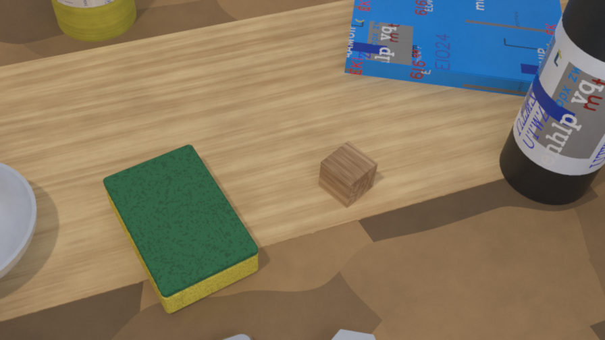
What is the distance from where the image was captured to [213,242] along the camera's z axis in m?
0.468

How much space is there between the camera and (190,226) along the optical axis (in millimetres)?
475

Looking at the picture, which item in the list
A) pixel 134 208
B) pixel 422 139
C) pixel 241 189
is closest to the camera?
pixel 134 208

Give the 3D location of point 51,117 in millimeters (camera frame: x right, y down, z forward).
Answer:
(-216, -46, 573)

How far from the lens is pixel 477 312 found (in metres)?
0.479

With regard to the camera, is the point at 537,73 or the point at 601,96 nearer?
the point at 601,96

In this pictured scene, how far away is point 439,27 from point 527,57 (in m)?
0.086

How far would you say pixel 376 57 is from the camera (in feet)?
2.011

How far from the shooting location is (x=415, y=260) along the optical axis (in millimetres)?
503

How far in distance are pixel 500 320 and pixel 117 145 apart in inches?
13.10

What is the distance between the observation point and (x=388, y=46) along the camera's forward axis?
62.4 cm

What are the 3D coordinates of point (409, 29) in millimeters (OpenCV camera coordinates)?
(103, -136, 640)

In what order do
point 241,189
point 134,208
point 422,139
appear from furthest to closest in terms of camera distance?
point 422,139 > point 241,189 > point 134,208

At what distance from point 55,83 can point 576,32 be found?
0.433 meters

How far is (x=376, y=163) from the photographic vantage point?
1.700 feet

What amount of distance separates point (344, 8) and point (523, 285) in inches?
13.35

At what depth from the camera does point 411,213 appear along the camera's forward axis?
1.740 ft

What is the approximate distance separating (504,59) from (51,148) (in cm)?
41.1

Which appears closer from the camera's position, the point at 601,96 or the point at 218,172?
the point at 601,96

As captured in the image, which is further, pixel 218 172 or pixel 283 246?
pixel 218 172

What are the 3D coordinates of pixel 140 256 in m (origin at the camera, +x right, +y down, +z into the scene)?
(-0.115, 0.061, 0.470)

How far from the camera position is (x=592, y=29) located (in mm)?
419

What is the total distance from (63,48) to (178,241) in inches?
10.60
